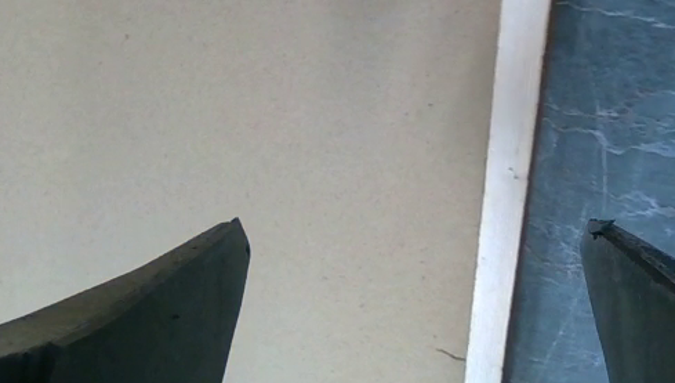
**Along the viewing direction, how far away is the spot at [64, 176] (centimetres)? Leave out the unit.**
31.5

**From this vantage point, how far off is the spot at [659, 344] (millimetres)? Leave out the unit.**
98

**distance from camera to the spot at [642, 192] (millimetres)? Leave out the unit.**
198

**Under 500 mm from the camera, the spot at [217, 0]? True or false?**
True.

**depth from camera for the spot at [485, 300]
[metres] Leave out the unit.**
0.243

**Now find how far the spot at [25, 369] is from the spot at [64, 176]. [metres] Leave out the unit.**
0.263

